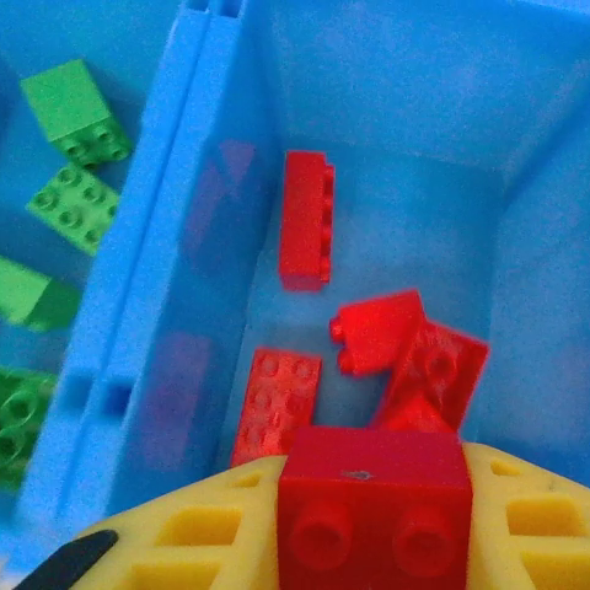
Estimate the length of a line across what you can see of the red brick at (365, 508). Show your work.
True size ≈ 2.8 cm
Edges: (278, 508), (471, 508)
Size in pixels = 471 − 278 = 193 px
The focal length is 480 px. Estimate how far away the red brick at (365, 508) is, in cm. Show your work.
Distance = focal length × true size / size in pixels = 480 × 2.8 / 193 = 7.0 cm
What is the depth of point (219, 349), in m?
0.204
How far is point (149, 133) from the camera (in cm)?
14.9
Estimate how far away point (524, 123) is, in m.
0.231
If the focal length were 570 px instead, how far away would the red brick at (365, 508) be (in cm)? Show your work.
Distance = focal length × true size / size in pixels = 570 × 2.8 / 193 = 8.3 cm
